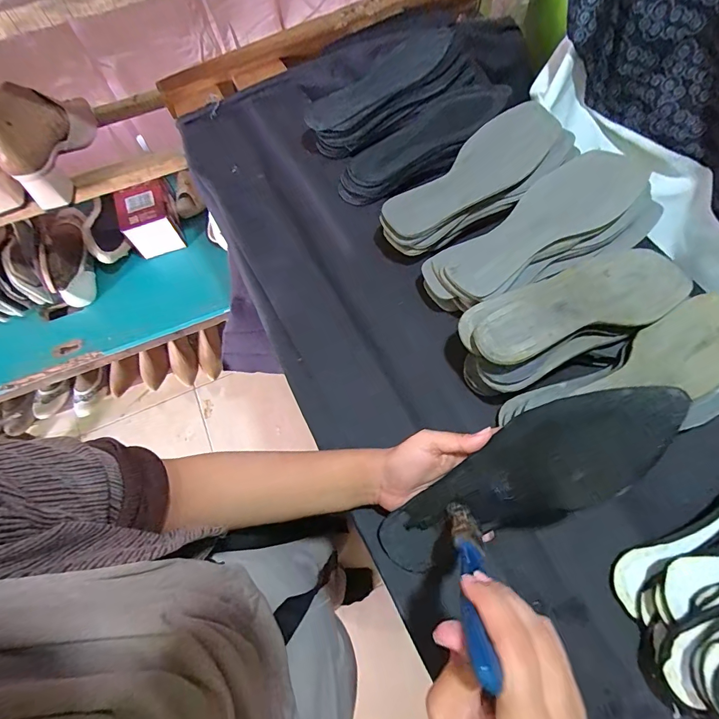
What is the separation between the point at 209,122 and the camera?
634 millimetres

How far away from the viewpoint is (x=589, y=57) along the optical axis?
0.583 m

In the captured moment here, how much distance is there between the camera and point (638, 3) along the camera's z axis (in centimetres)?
52.5

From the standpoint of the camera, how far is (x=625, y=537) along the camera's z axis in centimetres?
36.4

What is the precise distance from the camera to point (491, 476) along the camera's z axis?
32.7 cm

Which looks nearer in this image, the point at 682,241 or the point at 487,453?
the point at 487,453

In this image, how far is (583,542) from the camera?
367 mm

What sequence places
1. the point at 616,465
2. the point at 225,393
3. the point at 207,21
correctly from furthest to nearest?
the point at 225,393, the point at 207,21, the point at 616,465

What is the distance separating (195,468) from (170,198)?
745mm

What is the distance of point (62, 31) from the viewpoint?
0.798 m

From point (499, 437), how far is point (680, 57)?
623 millimetres

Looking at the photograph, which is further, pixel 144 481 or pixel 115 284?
pixel 115 284

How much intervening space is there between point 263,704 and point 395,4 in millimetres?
984

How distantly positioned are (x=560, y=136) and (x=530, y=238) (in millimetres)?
153

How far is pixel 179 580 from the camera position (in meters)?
0.257

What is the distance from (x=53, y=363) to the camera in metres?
0.804

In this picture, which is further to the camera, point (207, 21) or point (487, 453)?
point (207, 21)

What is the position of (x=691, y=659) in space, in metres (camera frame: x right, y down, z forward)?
(0.245, 0.222, 0.297)

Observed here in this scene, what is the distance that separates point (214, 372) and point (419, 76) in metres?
0.919

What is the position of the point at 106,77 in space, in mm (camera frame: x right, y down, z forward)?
(-582, -649, 913)

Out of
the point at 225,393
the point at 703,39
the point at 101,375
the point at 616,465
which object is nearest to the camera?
the point at 616,465

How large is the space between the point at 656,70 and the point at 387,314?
0.517m

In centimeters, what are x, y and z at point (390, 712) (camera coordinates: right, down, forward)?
(7.5, 85.8, 97.7)
